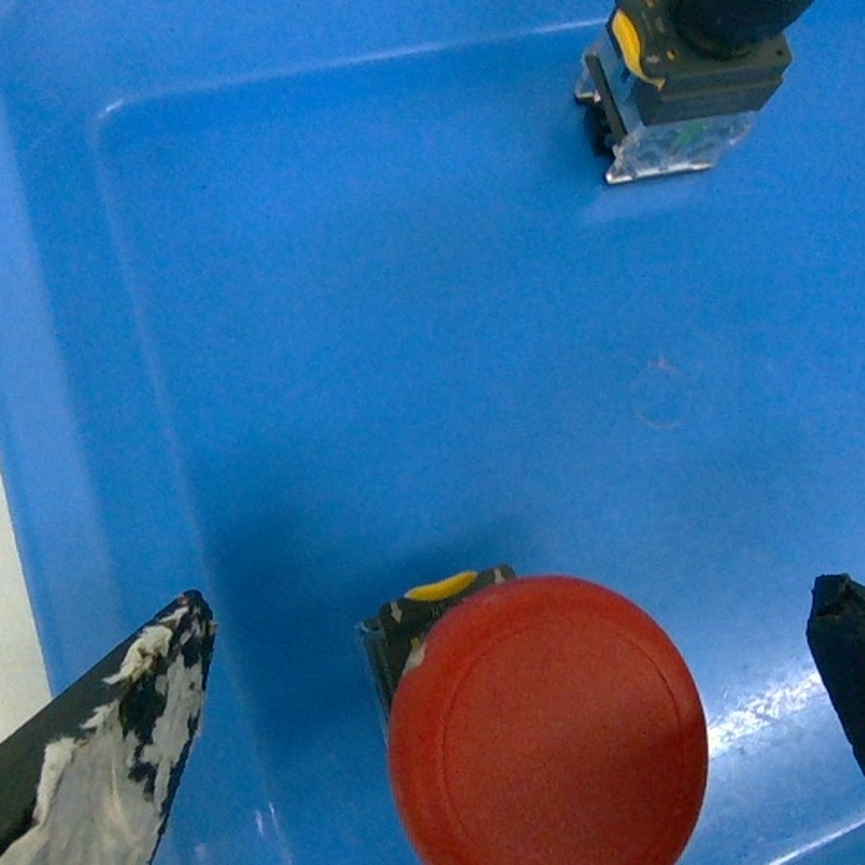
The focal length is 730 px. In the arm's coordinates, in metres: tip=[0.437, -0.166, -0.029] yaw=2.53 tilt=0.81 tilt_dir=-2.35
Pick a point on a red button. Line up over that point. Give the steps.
Red button: at (548, 723)
Spot straight below the gripper: (519, 616)
Error right in the image ≈ -0.001 m
Error up in the image ≈ -0.013 m
Image right, in the arm's axes = (cos(yaw), sin(yaw)) = (cos(2.53), sin(2.53)) = (-0.819, 0.574)
Image up, in the arm's axes = (-sin(yaw), cos(yaw)) = (-0.574, -0.819)
Move = error right × image right + error up × image up = -0.001 × (-0.819, 0.574) + (-0.013) × (-0.574, -0.819) = (0.008, 0.010) m
Goal = tip + move = (0.437, -0.166) + (0.008, 0.010) = (0.445, -0.156) m
Length of the move = √(0.008² + 0.010²) = 0.013 m
Already lined up (within 0.02 m)? 0.013 < 0.02, so yes
